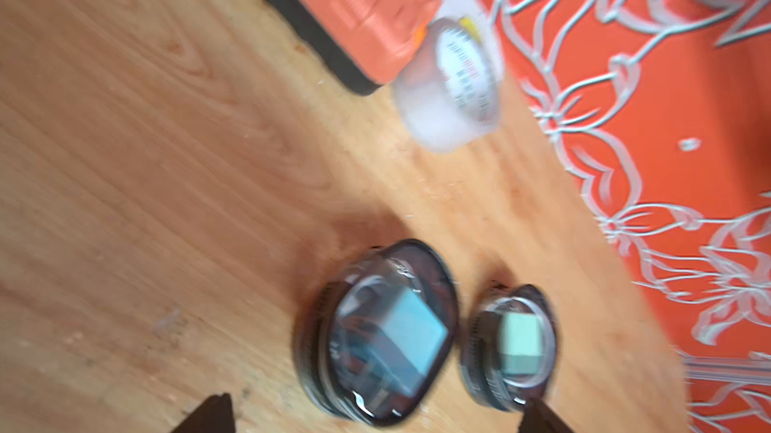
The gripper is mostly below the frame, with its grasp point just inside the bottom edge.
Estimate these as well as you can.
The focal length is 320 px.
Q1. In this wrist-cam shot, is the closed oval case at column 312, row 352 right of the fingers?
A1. Nope.

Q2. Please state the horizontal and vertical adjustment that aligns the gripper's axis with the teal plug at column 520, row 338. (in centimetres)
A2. 11.5 centimetres to the right, 10.7 centimetres down.

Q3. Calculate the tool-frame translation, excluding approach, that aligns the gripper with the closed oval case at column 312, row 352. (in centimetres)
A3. 3.5 centimetres to the left, 3.9 centimetres down.

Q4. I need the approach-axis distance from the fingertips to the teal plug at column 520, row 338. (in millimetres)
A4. 138 millimetres.

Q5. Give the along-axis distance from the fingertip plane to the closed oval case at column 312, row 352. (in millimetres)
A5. 60 millimetres.

